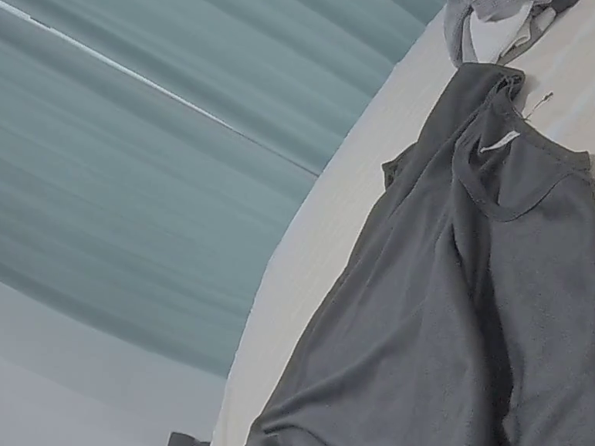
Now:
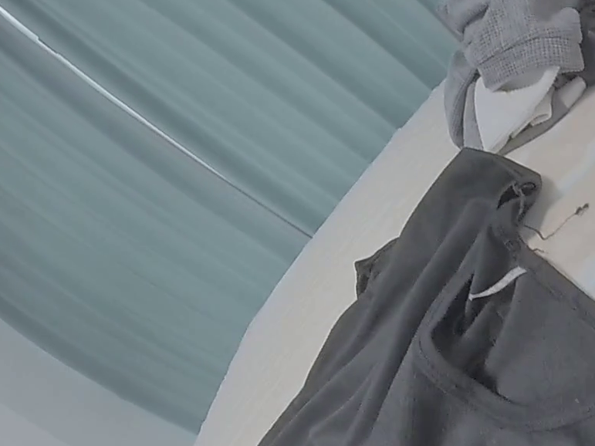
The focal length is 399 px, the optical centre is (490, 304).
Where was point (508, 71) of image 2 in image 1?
[495, 6]
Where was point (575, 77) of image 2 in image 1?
[547, 8]
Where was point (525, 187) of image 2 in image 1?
[514, 78]
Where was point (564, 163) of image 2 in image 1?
[540, 68]
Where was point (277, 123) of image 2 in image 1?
[278, 68]
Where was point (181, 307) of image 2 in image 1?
[199, 254]
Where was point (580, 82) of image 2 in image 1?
[551, 11]
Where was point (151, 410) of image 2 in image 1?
[177, 358]
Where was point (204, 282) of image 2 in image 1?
[219, 227]
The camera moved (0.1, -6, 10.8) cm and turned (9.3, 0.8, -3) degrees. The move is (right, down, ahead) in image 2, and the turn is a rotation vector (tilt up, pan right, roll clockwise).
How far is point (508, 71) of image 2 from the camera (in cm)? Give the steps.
Same point in image 1: (495, 6)
Lens distortion: too large to triangulate
Depth by eye: about 26.7 cm
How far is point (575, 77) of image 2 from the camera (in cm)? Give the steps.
Same point in image 1: (547, 8)
Lens distortion: too large to triangulate
Depth by eye: about 27.4 cm
